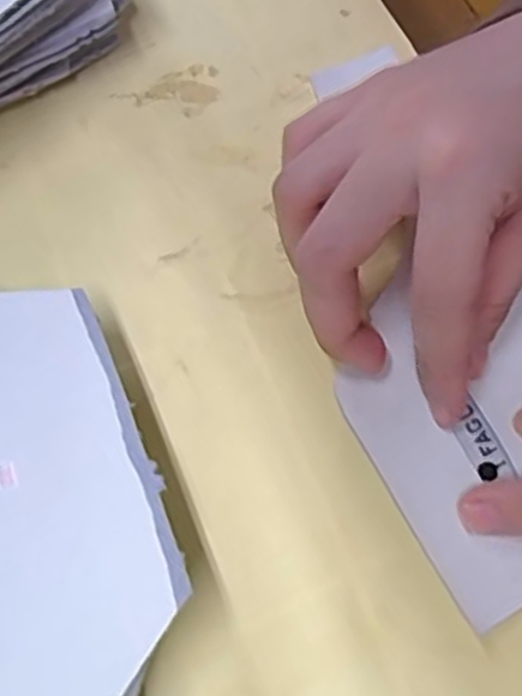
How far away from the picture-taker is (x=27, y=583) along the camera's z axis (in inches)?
8.47

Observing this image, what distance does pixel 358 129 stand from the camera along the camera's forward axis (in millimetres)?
233

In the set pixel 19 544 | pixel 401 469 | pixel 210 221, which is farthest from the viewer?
pixel 210 221

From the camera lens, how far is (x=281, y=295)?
26.7cm

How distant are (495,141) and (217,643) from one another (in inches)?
6.03

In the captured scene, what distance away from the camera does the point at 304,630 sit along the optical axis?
0.232 m

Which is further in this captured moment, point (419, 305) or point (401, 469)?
point (401, 469)

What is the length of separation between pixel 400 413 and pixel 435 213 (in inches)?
2.78

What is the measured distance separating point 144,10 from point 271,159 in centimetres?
9.1

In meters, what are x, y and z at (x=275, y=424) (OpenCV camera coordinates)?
(0.005, 0.022, 0.255)

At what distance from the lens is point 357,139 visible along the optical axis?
0.231 m

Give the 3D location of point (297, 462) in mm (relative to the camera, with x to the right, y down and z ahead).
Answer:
(12, 33, 251)

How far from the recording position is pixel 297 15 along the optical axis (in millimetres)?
311

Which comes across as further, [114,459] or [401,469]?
[401,469]

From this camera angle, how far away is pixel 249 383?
0.258 meters

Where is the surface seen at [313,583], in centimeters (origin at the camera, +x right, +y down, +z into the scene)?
(1.6, 6.3, 23.6)

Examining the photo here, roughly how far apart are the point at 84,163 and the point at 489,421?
0.166 metres

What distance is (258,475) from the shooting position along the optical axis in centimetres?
24.9

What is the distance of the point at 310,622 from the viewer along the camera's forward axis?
9.16 inches

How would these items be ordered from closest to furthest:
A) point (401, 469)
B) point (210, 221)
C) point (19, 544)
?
1. point (19, 544)
2. point (401, 469)
3. point (210, 221)

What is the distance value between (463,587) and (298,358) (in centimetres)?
8.2

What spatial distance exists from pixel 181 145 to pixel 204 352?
82 mm

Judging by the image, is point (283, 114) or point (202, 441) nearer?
point (202, 441)
